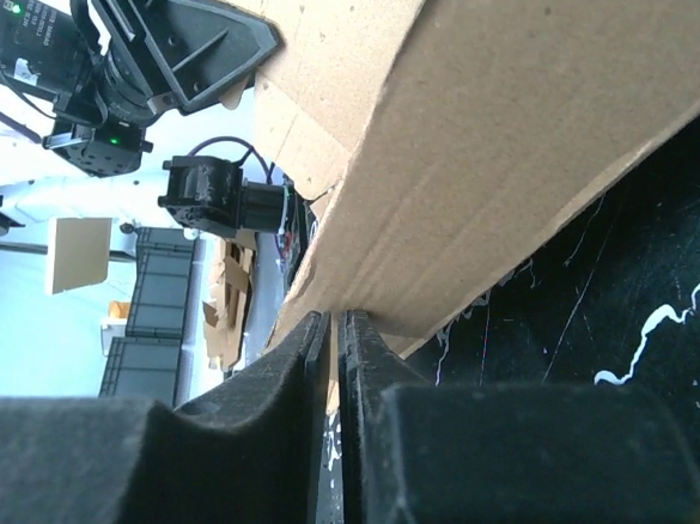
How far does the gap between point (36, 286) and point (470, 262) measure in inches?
120.38

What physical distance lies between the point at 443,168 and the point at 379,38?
134 mm

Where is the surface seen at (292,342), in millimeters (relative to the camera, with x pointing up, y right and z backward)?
(-19, -13, -109)

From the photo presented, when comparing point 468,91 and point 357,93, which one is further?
point 357,93

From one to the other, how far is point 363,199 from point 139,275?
291.6 centimetres

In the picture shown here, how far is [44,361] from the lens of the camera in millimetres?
2397

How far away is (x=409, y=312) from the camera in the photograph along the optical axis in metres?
0.15

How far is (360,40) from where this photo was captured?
22.1 cm

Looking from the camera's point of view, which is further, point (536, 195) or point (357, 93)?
point (357, 93)

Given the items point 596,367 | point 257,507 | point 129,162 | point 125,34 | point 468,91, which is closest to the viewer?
point 257,507

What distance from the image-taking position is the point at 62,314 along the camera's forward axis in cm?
256.4

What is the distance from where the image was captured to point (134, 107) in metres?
0.36

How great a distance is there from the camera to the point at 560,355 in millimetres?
141

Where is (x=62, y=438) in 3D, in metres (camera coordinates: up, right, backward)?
(-0.012, -0.020, -0.032)

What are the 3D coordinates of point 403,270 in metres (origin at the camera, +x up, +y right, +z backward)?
(-0.003, 0.015, -0.135)

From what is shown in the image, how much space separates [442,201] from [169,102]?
0.24m

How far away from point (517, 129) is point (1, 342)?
296.2 cm

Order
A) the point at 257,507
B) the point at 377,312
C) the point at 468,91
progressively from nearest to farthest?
the point at 257,507
the point at 468,91
the point at 377,312

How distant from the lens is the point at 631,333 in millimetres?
119

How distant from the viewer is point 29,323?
2.49 metres

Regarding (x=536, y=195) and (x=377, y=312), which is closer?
(x=536, y=195)

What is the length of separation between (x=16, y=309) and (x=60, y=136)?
2.64 meters

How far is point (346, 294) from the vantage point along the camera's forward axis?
14.4 cm
